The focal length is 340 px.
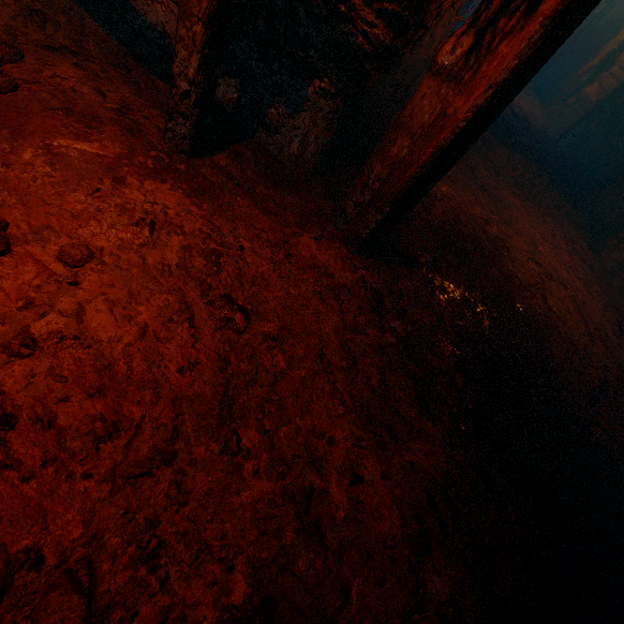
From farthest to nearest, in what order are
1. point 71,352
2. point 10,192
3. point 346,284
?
point 346,284, point 10,192, point 71,352

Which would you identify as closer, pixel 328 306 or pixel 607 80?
pixel 328 306

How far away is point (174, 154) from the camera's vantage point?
2.59 m

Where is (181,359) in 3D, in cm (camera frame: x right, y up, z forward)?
(-73, -27, 190)

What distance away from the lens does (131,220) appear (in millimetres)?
2074

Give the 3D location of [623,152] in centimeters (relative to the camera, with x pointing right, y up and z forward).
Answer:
(750, 383, 850)

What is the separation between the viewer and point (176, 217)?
226cm

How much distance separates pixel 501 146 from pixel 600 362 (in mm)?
4569

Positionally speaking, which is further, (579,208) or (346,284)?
(579,208)

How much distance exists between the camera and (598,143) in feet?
31.6

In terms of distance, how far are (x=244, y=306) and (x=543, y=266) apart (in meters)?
4.27

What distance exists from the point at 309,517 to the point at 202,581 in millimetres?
572

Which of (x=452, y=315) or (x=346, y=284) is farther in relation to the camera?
(x=452, y=315)

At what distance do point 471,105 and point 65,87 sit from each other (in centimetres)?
264

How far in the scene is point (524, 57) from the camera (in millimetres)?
1746

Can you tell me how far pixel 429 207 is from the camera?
396 centimetres

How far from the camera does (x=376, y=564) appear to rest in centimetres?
171

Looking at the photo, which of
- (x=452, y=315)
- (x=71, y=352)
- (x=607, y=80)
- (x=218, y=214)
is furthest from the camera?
(x=607, y=80)

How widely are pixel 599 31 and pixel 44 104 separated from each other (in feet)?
57.9

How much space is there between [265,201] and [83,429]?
2.16 meters

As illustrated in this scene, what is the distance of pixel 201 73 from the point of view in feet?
7.28

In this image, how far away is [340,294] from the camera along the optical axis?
2.71 metres

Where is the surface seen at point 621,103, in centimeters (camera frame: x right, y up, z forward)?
(742, 500, 850)
